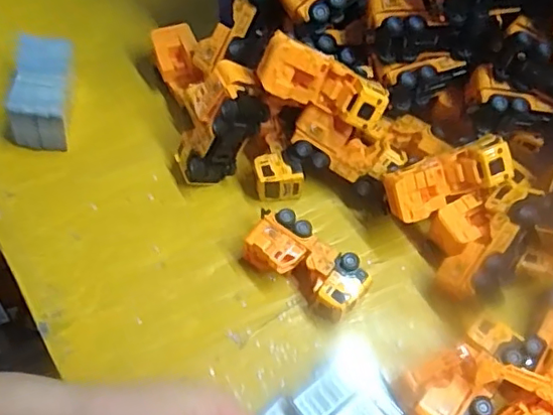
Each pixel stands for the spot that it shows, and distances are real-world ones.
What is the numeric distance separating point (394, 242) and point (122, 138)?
256mm

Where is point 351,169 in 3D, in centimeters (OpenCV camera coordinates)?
(6.3, -2.9, 48.0)

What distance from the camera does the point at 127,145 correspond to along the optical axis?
523mm

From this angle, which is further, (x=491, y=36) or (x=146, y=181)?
(x=146, y=181)

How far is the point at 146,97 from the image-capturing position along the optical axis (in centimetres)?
54.7

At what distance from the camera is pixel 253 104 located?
0.448 metres

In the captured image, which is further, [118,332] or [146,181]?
[146,181]

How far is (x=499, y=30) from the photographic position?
0.441m

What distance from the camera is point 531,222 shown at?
1.389 feet

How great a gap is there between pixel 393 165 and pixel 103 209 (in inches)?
9.50

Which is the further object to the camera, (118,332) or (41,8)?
(41,8)

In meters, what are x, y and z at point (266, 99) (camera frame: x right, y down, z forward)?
(-0.007, -0.082, 0.458)

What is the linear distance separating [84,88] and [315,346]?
31.6 centimetres

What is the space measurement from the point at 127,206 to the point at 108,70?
0.151 meters

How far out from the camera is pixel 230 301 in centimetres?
44.8

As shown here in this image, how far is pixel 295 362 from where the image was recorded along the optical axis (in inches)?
17.10

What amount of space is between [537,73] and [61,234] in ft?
1.271

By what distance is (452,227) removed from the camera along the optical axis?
45.3 centimetres

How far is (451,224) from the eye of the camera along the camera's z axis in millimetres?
454

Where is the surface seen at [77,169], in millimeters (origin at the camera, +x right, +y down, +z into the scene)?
(-168, -29, 505)

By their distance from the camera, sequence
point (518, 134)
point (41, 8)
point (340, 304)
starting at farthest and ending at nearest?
point (41, 8), point (518, 134), point (340, 304)

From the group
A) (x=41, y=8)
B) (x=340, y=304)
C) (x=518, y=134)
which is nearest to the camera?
(x=340, y=304)

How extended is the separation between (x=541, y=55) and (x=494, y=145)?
72 millimetres
